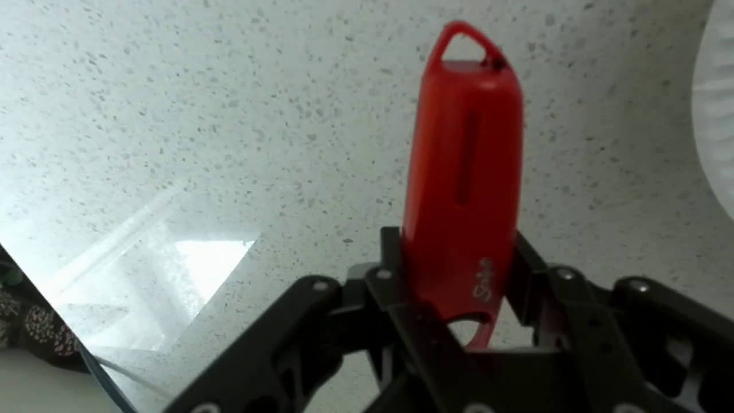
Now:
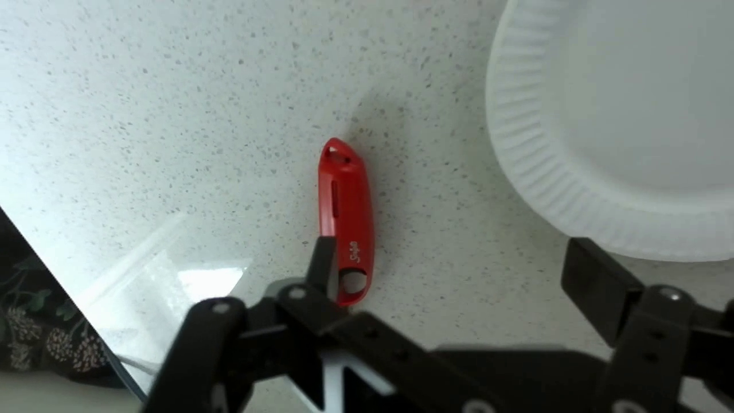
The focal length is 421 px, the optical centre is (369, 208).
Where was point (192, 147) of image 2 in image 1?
[194, 96]
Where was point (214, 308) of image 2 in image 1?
on the gripper
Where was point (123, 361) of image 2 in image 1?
[101, 362]
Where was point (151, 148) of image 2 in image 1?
[134, 94]
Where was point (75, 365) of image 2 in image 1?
[57, 347]
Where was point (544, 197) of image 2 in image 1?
out of view
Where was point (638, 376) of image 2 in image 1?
on the gripper
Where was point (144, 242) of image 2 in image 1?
[126, 225]
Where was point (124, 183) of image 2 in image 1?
[97, 144]
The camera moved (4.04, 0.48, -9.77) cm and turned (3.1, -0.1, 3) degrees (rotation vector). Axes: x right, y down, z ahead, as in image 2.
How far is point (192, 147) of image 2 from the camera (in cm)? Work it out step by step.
Same point in image 1: (194, 96)
Lens distortion: small
Without the rotation = (194, 96) rotated by (-3.1, 0.1, -3) degrees = (192, 129)
Shift in y = 129 - 147 = -18 px
Pixels from centre = 129 - 208 = -79 px
Depth = (focal length * move down - pixels from centre * move ahead) / shift = (421 * 0.48 - (-79) * (-9.77)) / (-18) = (202.08 - 771.83) / (-18) = -569.75 / (-18) = 31.7 cm
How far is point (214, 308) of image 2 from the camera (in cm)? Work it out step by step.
Same point in image 1: it moves with the camera, so can't triangulate
Depth ~ 10.5 cm
